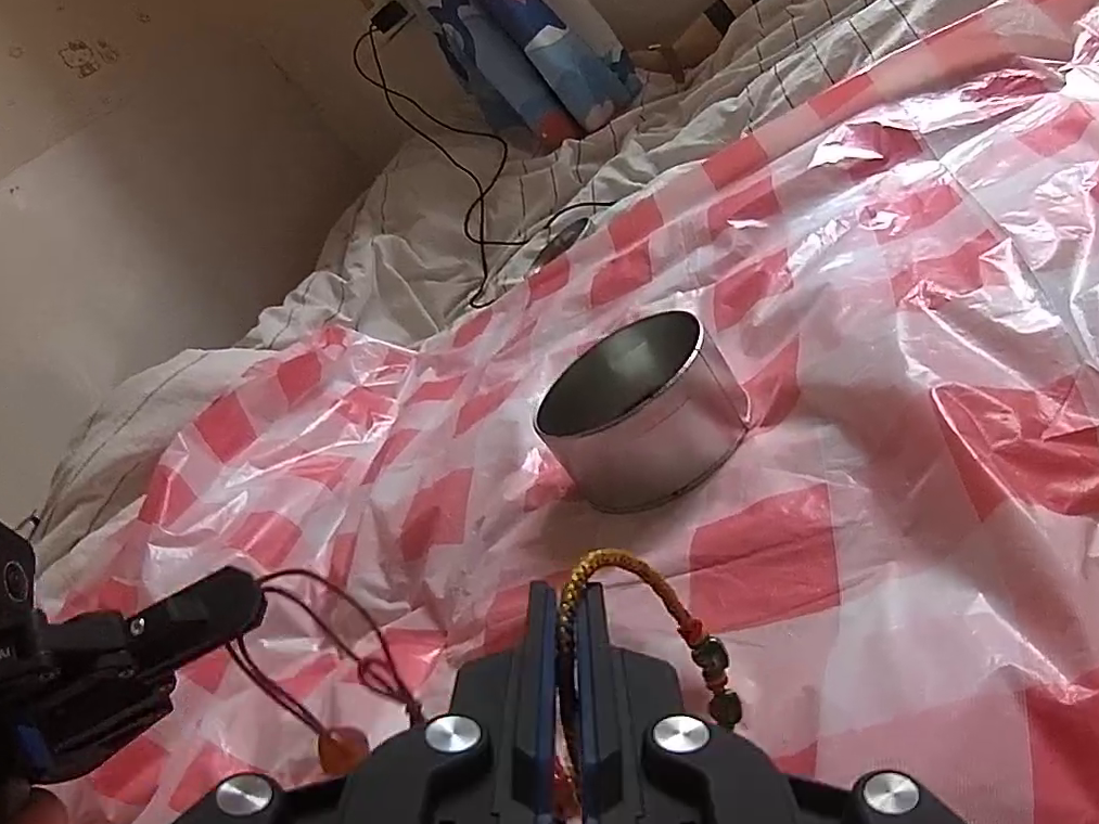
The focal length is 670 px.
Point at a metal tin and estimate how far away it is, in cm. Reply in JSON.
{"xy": [650, 407], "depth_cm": 28.4}
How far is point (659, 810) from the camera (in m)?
0.07
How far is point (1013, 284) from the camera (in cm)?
21.5
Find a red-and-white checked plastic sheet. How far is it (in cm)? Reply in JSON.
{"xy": [1065, 529], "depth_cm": 14.3}
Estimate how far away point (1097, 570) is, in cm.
13.3
